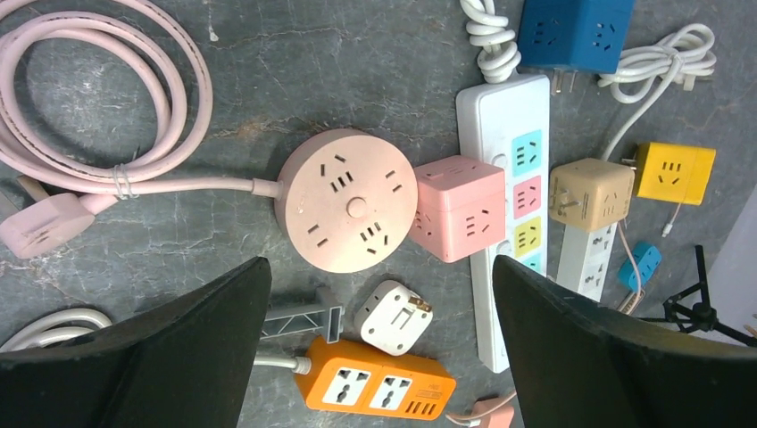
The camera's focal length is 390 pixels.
- Which arrow key, right or left, moves a cursor on this image from the pink cube at pixel [457, 206] toward the blue cube at pixel [575, 31]?
- Right.
- A scanner reads this picture one horizontal line at a time, beginning with the top line. Which of the round pink socket at pixel [345, 198] or the blue cube at pixel [575, 31] does it reach first?
- The blue cube.
- Cropping away the upper part of the picture bit by bit, which of the round pink socket at pixel [345, 198] or the blue cube at pixel [575, 31] is the last to remain?
- The round pink socket.
- Which way, left or right, should you tell someone standing behind the camera and facing the same way to turn so the blue cube at pixel [575, 31] is straight ahead?
- Right.
